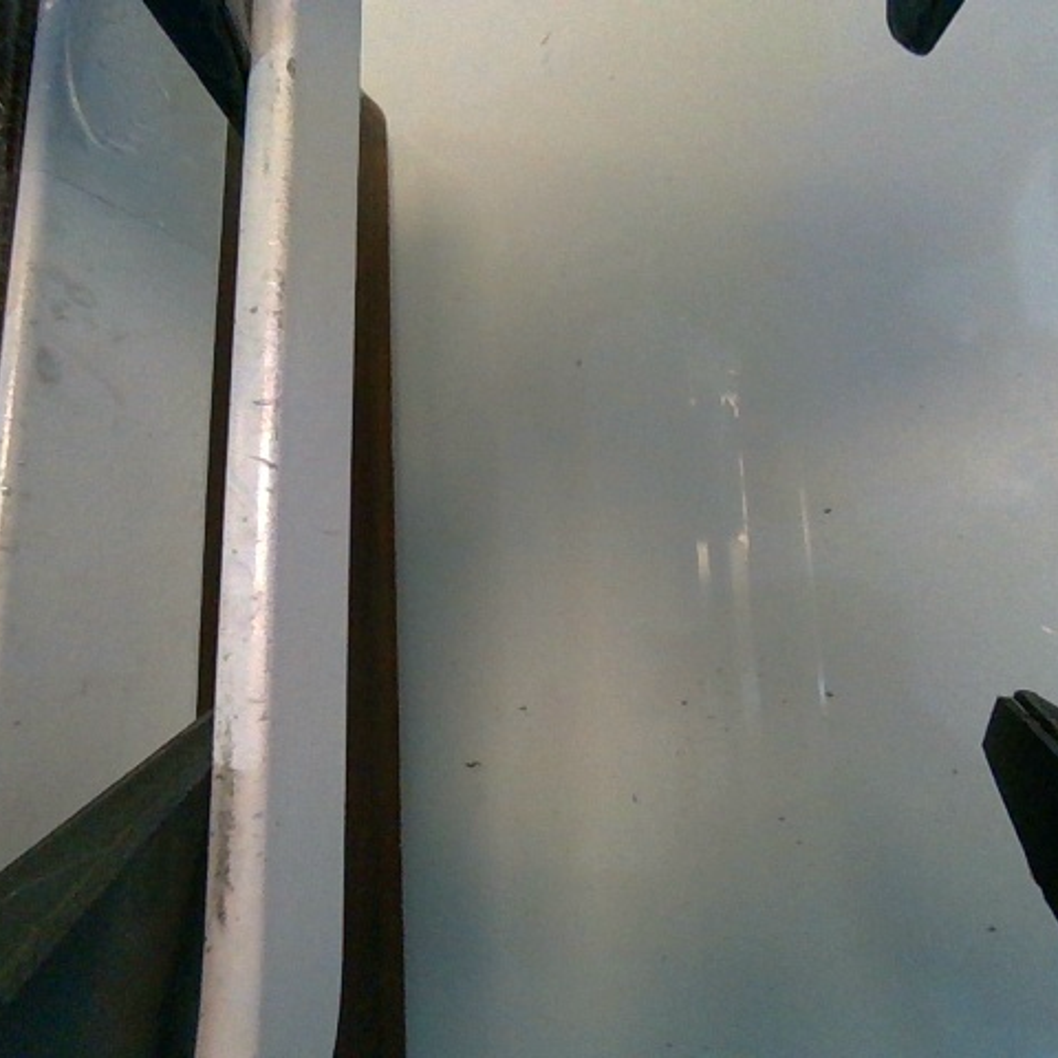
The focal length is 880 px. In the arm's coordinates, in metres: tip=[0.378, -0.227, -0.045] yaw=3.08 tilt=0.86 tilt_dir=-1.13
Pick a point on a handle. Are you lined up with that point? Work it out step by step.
Handle: pixel (287, 532)
Where the gripper would land if it went straight down: (840, 728)
Error right in the image ≈ -0.021 m
Error up in the image ≈ 0.018 m
Image right, in the arm's axes = (cos(yaw), sin(yaw)) = (cos(3.08), sin(3.08)) = (-0.998, 0.062)
Image up, in the arm's axes = (-sin(yaw), cos(yaw)) = (-0.062, -0.998)
Move = error right × image right + error up × image up = -0.021 × (-0.998, 0.062) + 0.018 × (-0.062, -0.998) = (0.020, -0.019) m
Target = tip + move = (0.378, -0.227) + (0.020, -0.019) = (0.398, -0.246) m
Length of the move = √(0.020² + (-0.019)²) = 0.028 m
Lined up (within 0.02 m)? 0.028 ≥ 0.02, so no
